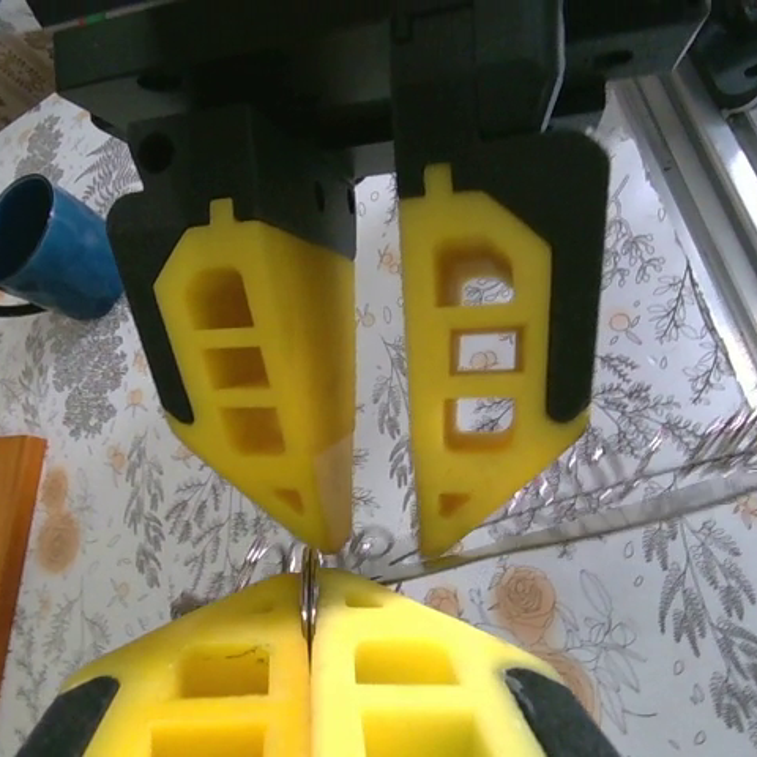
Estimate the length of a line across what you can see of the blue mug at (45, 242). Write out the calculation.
Real span ~ 9.6 cm
Opposite edges: (43, 311), (47, 182)
Span in the image = sqrt((47 - 43)**2 + (311 - 182)**2) = 129 px
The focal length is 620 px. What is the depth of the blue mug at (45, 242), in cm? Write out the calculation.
Depth = focal length * real span / span in the image = 620 * 9.6 / 129 = 46.1 cm
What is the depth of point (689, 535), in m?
0.257
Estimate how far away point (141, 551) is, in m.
0.407
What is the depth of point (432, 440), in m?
0.095
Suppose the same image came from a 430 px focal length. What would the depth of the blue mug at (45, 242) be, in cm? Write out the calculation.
Depth = focal length * real span / span in the image = 430 * 9.6 / 129 = 32.0 cm
